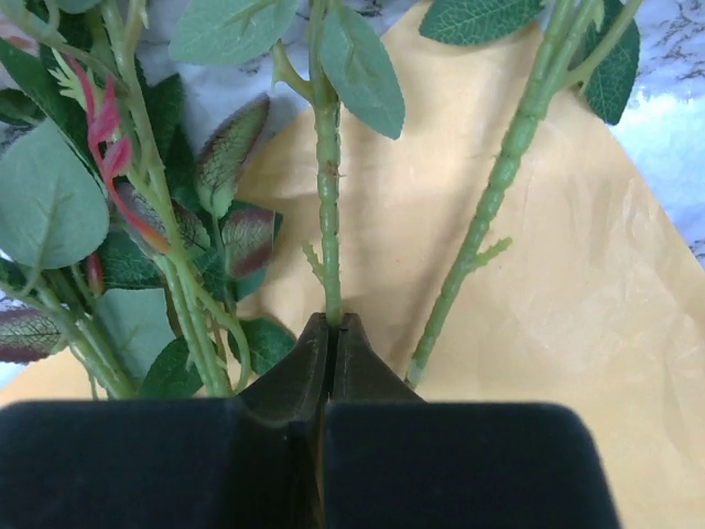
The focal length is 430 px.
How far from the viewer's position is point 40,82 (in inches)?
3.97

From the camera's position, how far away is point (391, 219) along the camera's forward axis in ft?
0.458

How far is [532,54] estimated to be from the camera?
0.394 ft

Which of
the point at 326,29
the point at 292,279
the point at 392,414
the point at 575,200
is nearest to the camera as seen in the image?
the point at 392,414

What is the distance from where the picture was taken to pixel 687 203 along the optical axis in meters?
0.124

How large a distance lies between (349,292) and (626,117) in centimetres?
9.8

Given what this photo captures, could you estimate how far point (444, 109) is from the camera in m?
0.128

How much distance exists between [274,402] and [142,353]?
80 mm

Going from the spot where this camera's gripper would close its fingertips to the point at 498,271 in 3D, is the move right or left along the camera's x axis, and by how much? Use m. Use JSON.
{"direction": "right", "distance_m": 0.052}

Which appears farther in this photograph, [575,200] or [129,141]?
[575,200]

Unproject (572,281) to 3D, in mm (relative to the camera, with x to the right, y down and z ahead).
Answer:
(68, 5, 135)

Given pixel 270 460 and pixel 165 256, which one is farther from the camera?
pixel 165 256

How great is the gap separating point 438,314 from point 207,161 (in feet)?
0.277

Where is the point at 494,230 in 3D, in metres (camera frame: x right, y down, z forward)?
(0.043, -0.011, 0.135)

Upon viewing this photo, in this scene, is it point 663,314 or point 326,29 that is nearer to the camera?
point 326,29

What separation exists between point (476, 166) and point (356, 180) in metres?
0.037

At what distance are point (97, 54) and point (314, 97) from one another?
54 millimetres

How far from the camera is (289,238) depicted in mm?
147

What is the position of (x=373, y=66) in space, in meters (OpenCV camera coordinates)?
(0.005, -0.050, 0.107)

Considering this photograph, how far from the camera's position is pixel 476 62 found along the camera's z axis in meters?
0.123

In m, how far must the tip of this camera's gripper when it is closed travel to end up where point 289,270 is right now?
0.025

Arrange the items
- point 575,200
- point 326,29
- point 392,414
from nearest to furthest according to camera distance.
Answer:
point 392,414 < point 326,29 < point 575,200

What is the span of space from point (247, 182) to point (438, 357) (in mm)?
88

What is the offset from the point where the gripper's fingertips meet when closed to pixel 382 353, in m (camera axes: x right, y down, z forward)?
(0.016, 0.011, 0.004)

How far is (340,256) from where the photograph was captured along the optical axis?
0.146 m

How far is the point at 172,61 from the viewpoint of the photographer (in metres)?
0.137

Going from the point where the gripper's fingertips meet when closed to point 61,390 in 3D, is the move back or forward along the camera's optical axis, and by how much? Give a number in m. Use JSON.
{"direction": "forward", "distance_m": 0.034}
